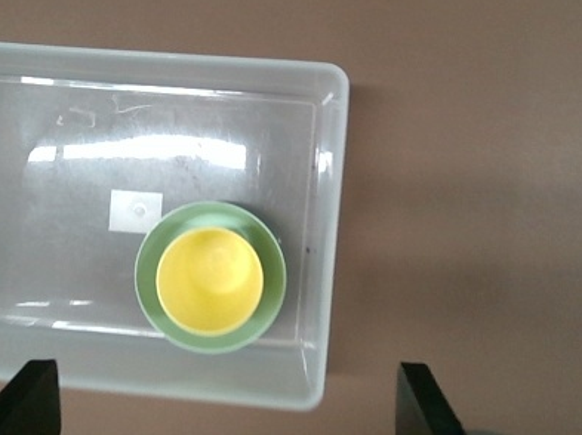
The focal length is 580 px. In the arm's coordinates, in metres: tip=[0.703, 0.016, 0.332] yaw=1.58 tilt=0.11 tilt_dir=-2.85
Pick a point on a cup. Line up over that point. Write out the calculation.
Cup: pixel (208, 274)
Going straight down, the gripper lands at: (262, 274)
Gap right in the image ≈ -0.042 m
Gap up in the image ≈ -0.003 m
Image right, in the arm's axes = (cos(yaw), sin(yaw)) = (cos(1.58), sin(1.58)) = (-0.009, 1.000)
Image up, in the arm's axes = (-sin(yaw), cos(yaw)) = (-1.000, -0.009)
Move = gap right × image right + gap up × image up = -0.042 × (-0.009, 1.000) + (-0.003) × (-1.000, -0.009) = (0.003, -0.042) m
New position = tip + move = (0.703, 0.016) + (0.003, -0.042) = (0.706, -0.026) m
Distance to move = √(0.003² + (-0.042)²) = 0.042 m
Lined up before the move (within 0.02 m)? 0.042 ≥ 0.02, so no
